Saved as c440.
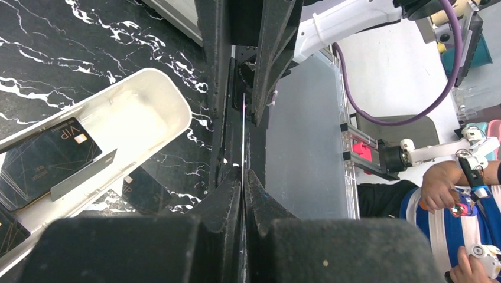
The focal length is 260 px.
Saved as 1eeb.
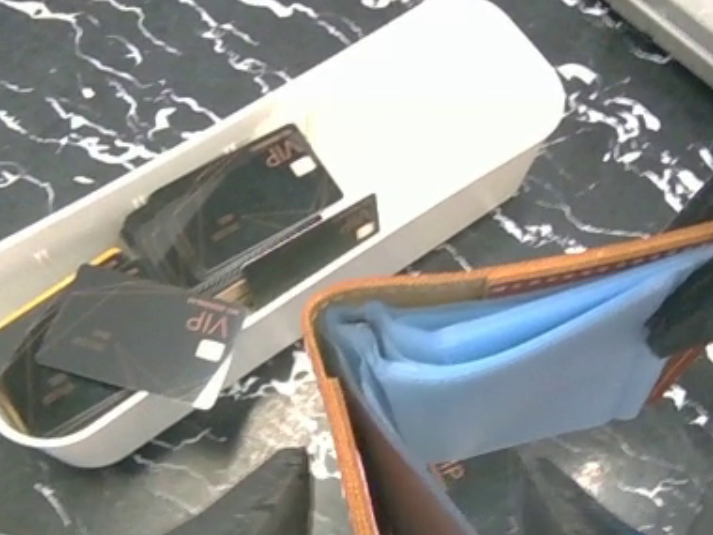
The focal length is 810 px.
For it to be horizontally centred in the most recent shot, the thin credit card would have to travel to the right.
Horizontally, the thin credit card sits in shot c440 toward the left.
